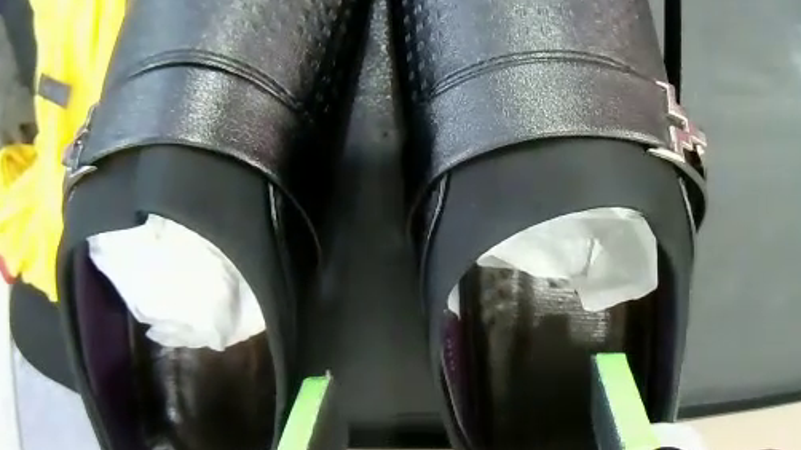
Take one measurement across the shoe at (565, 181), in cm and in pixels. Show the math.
Physical size ≈ 7.5 cm
Edges: (410, 196), (701, 169)
Size in the image = √((701 − 410)² + (196 − 169)²) = 292 px
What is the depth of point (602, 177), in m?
0.123
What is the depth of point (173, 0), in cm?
13.6
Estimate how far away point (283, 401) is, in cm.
13.7
